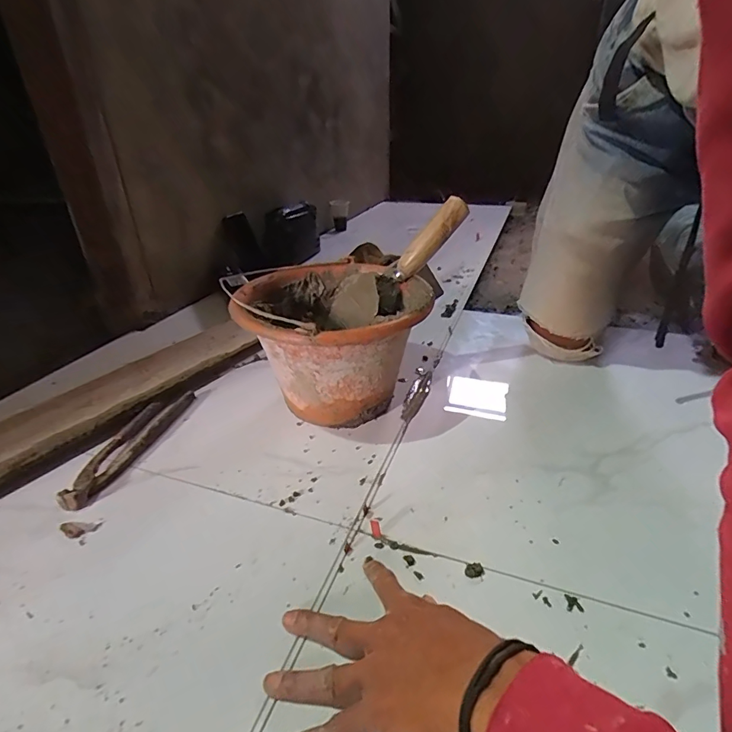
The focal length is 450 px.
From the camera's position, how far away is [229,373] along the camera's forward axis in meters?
0.733

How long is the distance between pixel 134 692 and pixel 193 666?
1.62 inches

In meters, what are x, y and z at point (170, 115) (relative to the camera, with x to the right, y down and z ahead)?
(-0.410, -0.525, 0.941)

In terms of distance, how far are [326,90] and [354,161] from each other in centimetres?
38.5

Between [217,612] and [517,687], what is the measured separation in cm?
26.4

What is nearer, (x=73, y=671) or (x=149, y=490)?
(x=73, y=671)

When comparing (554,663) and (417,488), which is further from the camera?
(417,488)

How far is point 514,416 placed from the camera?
0.631m

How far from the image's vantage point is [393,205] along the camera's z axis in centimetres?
202.9

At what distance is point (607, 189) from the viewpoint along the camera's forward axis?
0.533m

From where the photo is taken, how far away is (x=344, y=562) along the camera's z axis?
1.371ft

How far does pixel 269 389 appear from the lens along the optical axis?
2.279 feet

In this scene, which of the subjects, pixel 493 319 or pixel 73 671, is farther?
pixel 493 319

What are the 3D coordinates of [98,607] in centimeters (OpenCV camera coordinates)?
(-23.0, 20.8, 38.6)

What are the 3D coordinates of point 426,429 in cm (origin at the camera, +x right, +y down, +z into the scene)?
(8.0, 8.4, 59.0)

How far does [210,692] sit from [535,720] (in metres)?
0.240

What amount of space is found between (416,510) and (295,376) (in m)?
0.211

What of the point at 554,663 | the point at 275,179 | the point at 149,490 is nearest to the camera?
the point at 554,663

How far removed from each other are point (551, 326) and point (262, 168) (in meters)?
0.970

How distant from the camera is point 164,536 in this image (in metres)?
0.451

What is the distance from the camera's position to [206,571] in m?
0.413

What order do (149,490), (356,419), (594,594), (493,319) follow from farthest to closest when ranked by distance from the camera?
1. (493,319)
2. (356,419)
3. (149,490)
4. (594,594)

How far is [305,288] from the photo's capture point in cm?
67.8
